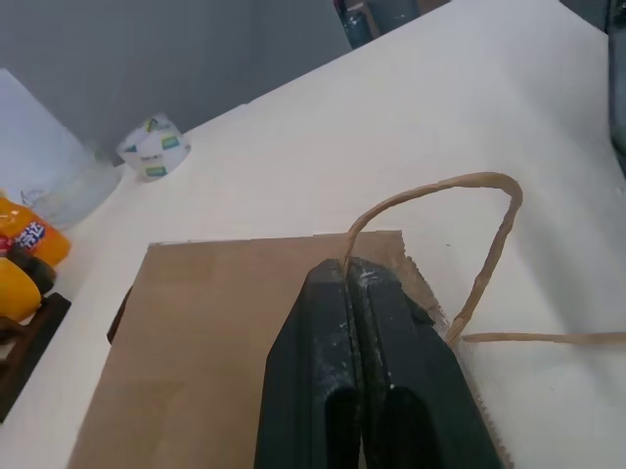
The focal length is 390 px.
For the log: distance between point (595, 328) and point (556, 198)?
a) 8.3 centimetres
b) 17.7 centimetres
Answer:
a) 8.3 centimetres
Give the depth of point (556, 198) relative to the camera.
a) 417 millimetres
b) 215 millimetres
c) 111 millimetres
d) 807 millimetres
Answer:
b) 215 millimetres
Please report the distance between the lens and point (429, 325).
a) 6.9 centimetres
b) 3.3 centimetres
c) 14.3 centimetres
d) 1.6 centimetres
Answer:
a) 6.9 centimetres
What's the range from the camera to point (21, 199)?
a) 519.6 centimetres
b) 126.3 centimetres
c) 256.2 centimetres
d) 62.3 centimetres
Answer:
d) 62.3 centimetres
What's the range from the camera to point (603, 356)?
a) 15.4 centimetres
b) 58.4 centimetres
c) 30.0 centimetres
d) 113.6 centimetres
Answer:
a) 15.4 centimetres
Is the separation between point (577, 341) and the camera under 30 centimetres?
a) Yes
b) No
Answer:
a) Yes
